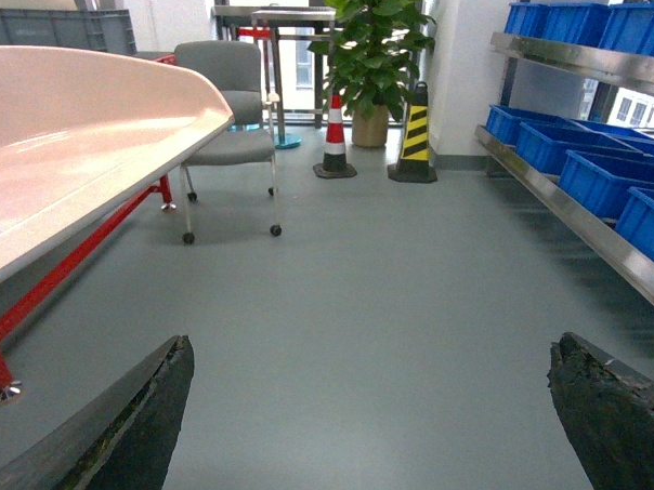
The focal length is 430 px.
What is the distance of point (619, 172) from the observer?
6.483 ft

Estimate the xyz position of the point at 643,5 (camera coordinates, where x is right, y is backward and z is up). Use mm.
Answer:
(1104, -1532, 835)

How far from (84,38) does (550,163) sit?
2.324 m

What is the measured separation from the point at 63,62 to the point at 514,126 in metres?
2.667

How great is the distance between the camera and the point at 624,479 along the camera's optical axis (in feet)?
0.243

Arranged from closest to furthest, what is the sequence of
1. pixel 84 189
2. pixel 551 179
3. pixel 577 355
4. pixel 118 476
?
pixel 118 476 < pixel 577 355 < pixel 84 189 < pixel 551 179

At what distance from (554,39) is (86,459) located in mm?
2513

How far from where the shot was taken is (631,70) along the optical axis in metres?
1.523

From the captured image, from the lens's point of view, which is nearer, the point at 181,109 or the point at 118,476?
the point at 118,476

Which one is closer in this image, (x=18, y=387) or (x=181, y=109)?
(x=181, y=109)

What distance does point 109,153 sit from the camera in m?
0.290

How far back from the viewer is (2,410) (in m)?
1.337

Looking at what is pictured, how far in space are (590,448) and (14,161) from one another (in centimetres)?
33.1

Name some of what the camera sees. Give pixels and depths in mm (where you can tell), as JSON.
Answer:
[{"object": "plant", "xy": [376, 43]}, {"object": "steel shelf", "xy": [565, 213], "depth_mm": 1901}, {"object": "grey chair", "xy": [246, 105]}]

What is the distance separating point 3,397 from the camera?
1.377 meters

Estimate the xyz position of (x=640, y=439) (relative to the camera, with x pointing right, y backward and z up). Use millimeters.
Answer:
(52, -71, -32)

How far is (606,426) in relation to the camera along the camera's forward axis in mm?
77

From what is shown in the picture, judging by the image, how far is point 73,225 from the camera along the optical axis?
0.209 m
